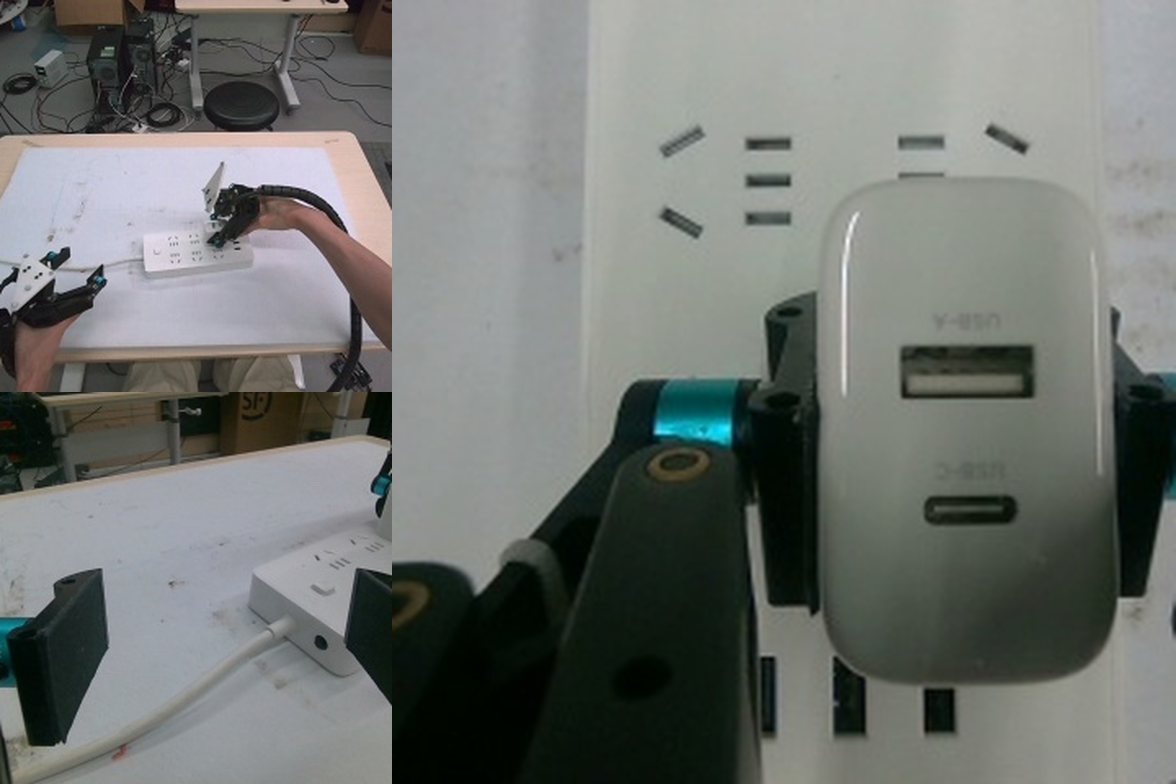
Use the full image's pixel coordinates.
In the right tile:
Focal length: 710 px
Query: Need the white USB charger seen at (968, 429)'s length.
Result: 5.8 centimetres end to end.
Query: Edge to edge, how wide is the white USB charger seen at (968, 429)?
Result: It's about 3.3 centimetres across.
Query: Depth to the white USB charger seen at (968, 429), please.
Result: About 7.9 centimetres.
